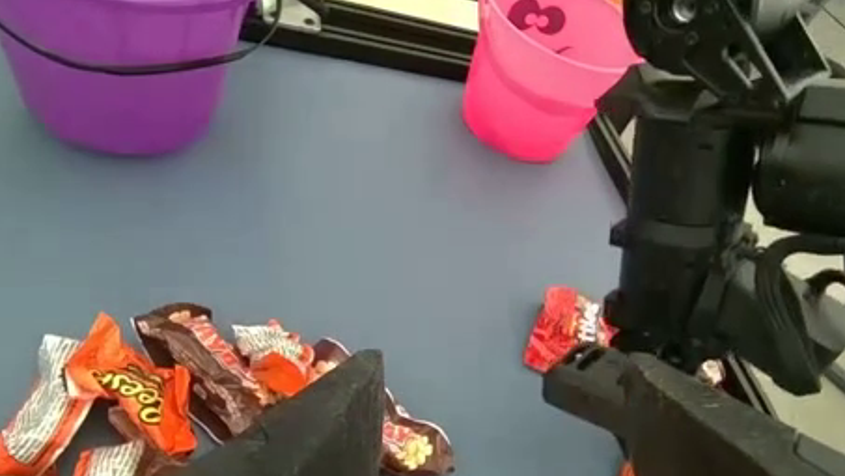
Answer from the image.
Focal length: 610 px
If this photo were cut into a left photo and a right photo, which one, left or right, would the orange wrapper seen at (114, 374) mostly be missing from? Right.
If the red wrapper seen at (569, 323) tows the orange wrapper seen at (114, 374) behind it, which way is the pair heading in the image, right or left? Right.
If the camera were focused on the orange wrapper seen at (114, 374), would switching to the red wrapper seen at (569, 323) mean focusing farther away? Yes.
